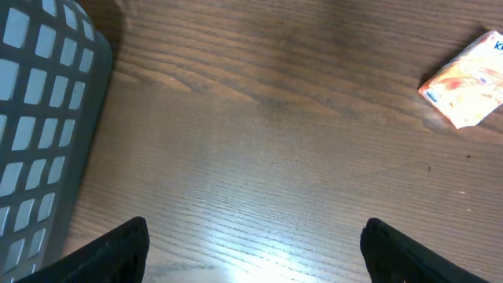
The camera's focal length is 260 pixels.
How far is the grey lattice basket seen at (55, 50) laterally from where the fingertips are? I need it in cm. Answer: 15.6 left
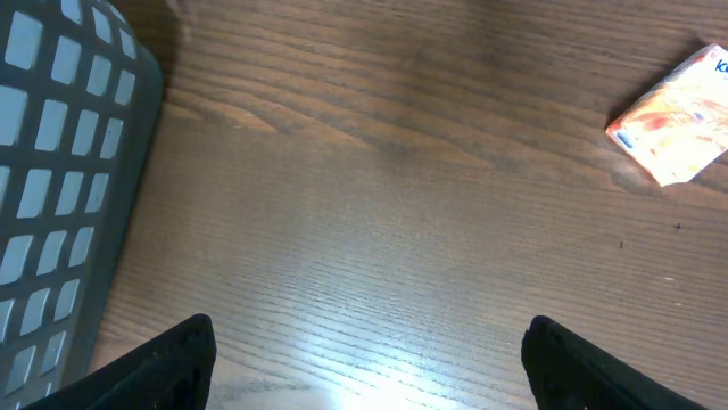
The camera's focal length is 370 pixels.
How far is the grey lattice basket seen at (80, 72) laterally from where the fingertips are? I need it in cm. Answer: 15.5 left
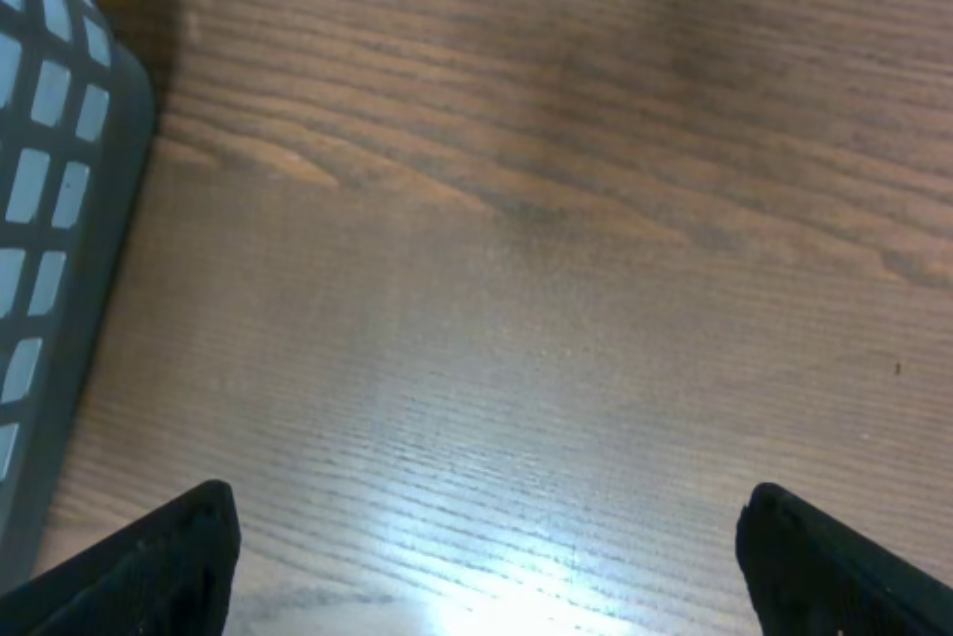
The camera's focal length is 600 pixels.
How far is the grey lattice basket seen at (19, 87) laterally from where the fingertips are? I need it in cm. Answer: 15.5 left
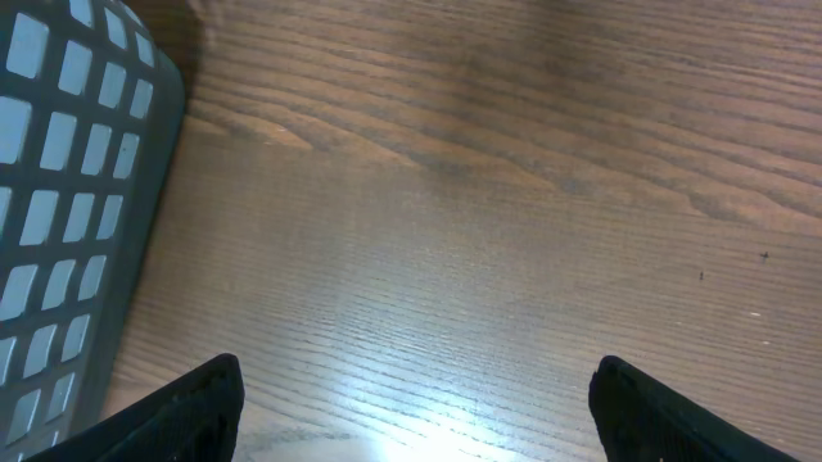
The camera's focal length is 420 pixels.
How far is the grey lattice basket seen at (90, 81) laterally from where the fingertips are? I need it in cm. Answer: 15.5 left
